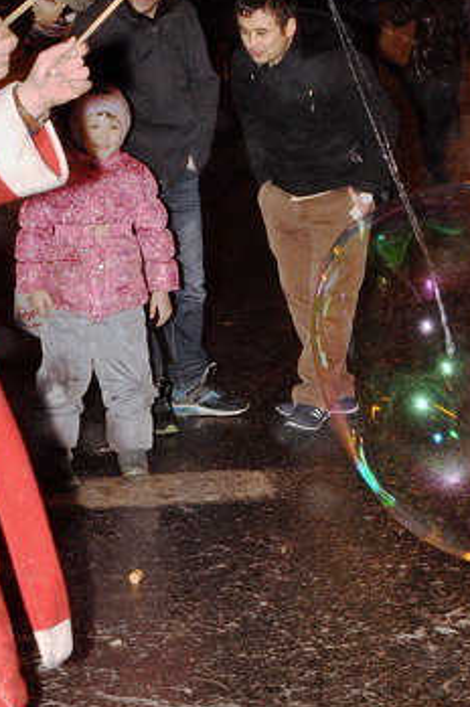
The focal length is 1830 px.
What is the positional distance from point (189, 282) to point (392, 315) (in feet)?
9.97

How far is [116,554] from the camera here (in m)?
6.22

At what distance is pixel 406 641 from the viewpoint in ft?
17.1

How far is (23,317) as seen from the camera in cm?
703

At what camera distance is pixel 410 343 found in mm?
5484

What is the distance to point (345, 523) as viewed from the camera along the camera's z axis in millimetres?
6385

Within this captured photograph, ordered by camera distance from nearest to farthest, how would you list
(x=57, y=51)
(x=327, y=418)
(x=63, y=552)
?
(x=57, y=51)
(x=63, y=552)
(x=327, y=418)

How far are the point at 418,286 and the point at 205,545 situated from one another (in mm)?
1269

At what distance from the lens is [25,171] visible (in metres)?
3.73

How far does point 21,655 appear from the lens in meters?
5.30

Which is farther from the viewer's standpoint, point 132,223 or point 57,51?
point 132,223

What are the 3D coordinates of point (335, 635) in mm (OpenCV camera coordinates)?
(289, 812, 5307)

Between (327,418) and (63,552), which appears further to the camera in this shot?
(327,418)

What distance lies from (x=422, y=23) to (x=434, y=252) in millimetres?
7894

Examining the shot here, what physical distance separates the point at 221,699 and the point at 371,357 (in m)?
1.18

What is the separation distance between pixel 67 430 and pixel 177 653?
6.55 feet

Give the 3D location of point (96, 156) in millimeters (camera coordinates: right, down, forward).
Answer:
(-542, -768, 7135)

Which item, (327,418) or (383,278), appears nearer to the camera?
(383,278)

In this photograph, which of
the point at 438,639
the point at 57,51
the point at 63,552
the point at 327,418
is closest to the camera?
the point at 57,51

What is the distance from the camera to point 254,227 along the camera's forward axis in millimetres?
13568

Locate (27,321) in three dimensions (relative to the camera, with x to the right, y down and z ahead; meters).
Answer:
(-0.80, -0.13, 7.04)

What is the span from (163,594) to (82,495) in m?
1.28

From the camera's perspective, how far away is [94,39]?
821cm
